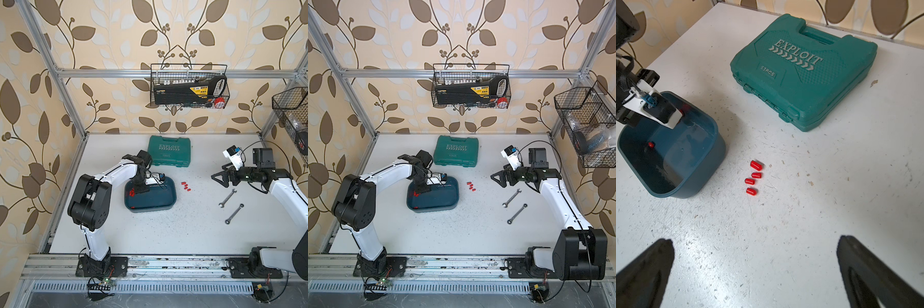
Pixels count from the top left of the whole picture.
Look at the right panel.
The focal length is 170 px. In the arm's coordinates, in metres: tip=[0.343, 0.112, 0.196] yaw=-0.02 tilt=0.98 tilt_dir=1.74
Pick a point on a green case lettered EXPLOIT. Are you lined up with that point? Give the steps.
Green case lettered EXPLOIT: pixel (802, 72)
Where the gripper would land if it went straight down: (787, 250)
Error right in the image ≈ 0.057 m
Error up in the image ≈ 0.272 m
Image right, in the arm's axes = (cos(yaw), sin(yaw)) = (cos(-0.02), sin(-0.02)) = (1.000, -0.020)
Image up, in the arm's axes = (-sin(yaw), cos(yaw)) = (0.020, 1.000)
Move = error right × image right + error up × image up = 0.057 × (1.000, -0.020) + 0.272 × (0.020, 1.000) = (0.062, 0.271) m
New position = tip + move = (0.343, 0.112) + (0.062, 0.271) = (0.405, 0.383) m
Distance to move = √(0.062² + 0.271²) = 0.278 m
Lined up (within 0.02 m)? 0.278 ≥ 0.02, so no
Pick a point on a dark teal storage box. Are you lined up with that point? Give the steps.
Dark teal storage box: pixel (714, 149)
Where the gripper would land if it went straight down: (787, 250)
Error right in the image ≈ -0.111 m
Error up in the image ≈ 0.149 m
Image right, in the arm's axes = (cos(yaw), sin(yaw)) = (cos(-0.02), sin(-0.02)) = (1.000, -0.020)
Image up, in the arm's axes = (-sin(yaw), cos(yaw)) = (0.020, 1.000)
Move = error right × image right + error up × image up = -0.111 × (1.000, -0.020) + 0.149 × (0.020, 1.000) = (-0.108, 0.151) m
New position = tip + move = (0.343, 0.112) + (-0.108, 0.151) = (0.235, 0.263) m
Distance to move = √((-0.108)² + 0.151²) = 0.186 m
Lined up (within 0.02 m)? 0.186 ≥ 0.02, so no
